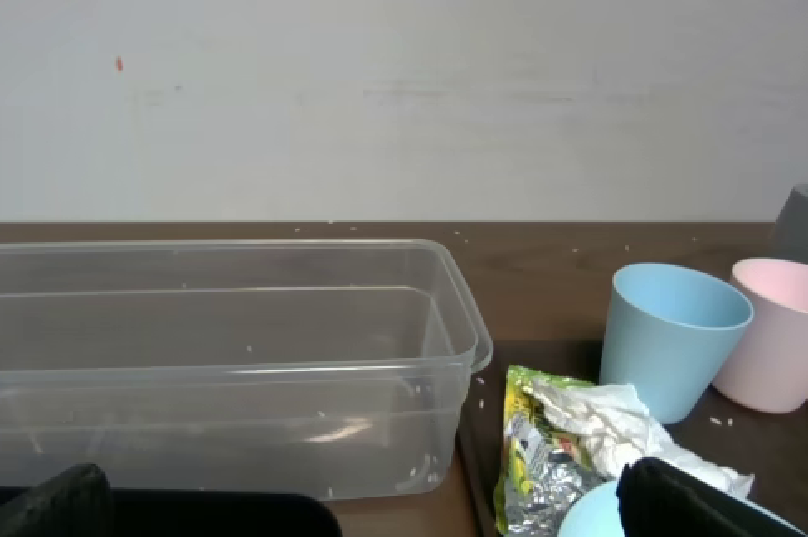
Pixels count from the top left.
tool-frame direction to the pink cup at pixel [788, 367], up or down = down
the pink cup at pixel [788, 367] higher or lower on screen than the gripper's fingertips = higher
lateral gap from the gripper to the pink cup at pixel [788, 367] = right: 25 centimetres
